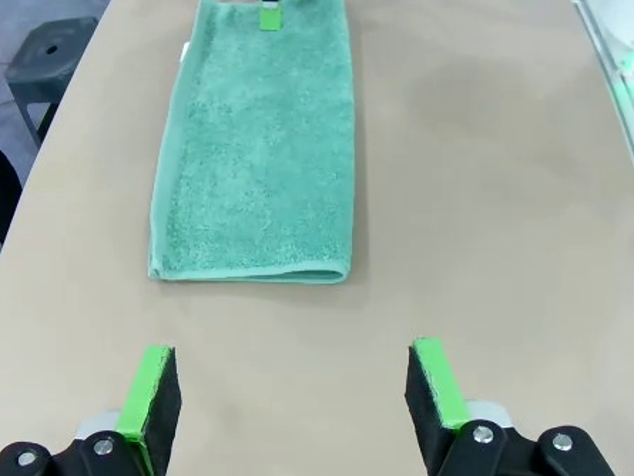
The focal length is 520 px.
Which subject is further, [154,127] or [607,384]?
[154,127]

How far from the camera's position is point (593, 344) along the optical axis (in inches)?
14.23

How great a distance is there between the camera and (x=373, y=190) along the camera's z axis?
435 mm

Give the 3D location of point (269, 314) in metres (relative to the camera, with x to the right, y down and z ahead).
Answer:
(-0.035, 0.058, 0.389)

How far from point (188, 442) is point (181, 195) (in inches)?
8.05

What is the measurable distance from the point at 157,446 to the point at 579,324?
35.7 centimetres

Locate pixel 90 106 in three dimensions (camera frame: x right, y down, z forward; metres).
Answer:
(-0.241, -0.140, 0.504)

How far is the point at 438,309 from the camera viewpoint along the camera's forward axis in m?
0.383

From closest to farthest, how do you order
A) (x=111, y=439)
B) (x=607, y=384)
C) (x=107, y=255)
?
1. (x=111, y=439)
2. (x=607, y=384)
3. (x=107, y=255)

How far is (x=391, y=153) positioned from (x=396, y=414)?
225mm

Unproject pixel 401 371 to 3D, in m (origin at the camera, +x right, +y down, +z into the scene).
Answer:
(0.061, 0.096, 0.363)

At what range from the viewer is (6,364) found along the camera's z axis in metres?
0.374

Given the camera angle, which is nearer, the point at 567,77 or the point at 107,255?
the point at 107,255

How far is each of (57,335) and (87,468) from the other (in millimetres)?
345

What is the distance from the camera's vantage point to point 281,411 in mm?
353

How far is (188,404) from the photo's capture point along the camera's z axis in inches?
14.07

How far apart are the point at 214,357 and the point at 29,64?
1261 mm

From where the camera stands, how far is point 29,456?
8.6 cm

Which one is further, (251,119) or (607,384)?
(251,119)

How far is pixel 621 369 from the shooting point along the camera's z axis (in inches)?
13.75

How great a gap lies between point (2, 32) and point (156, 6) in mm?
2053

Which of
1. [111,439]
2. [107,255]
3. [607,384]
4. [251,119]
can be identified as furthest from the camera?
[251,119]

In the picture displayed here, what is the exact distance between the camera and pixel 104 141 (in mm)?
478
